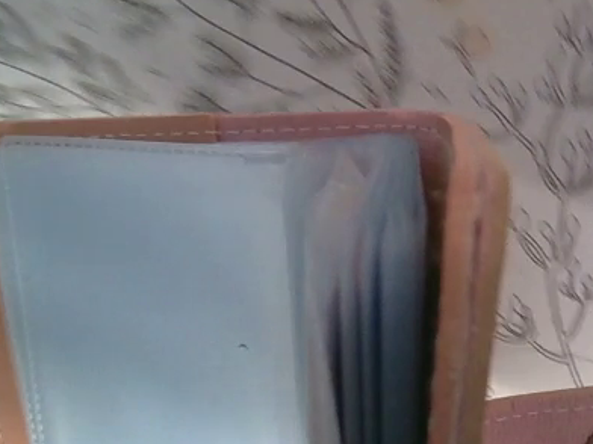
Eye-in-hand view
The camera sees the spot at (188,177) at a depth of 0.10 metres.
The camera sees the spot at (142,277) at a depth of 0.11 metres.
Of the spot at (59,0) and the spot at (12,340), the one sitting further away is the spot at (59,0).
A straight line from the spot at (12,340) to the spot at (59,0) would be 0.13 metres long.
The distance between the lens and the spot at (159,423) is 0.11 metres.
